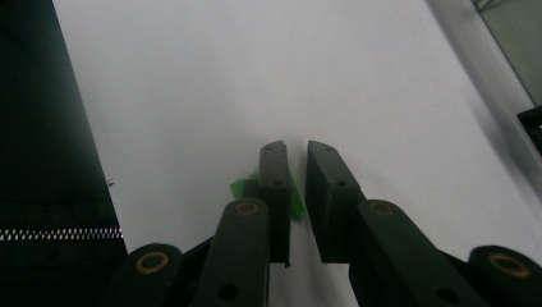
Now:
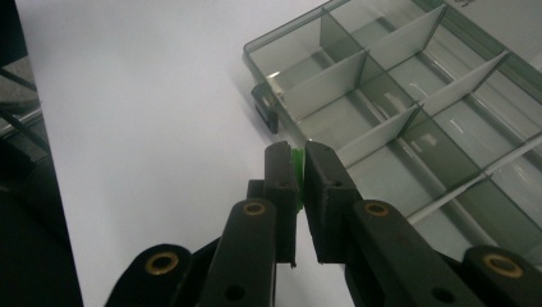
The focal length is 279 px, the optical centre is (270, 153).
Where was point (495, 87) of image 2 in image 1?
out of view
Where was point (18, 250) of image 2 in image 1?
[0, 74]
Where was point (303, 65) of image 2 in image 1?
out of view
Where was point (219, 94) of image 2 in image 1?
out of view
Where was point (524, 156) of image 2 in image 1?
out of view
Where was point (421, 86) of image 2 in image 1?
out of view
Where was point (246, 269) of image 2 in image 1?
on the gripper
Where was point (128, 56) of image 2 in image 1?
out of view
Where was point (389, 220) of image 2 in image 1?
on the gripper
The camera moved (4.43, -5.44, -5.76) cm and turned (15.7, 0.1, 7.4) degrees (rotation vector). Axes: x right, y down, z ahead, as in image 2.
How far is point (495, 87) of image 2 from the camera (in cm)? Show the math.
Same point in image 1: out of view, so can't triangulate
Estimated depth ≈ 19.4 cm
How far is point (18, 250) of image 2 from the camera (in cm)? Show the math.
Same point in image 1: (0, 74)
Lens distortion: small
Corrected for the turn = (0, 74) rotated by (-15.7, -0.1, -7.4) degrees = (2, 187)
Shift in y = 187 − 250 = -63 px
Pixels from centre = 187 − 153 = 34 px
Depth = (focal length × move down − pixels from centre × move ahead) / shift = (279 × (-5.44) − 34 × (-5.76)) / (-63) = (-1517.76 − (-195.84)) / (-63) = -1321.92 / (-63) = 21.0 cm
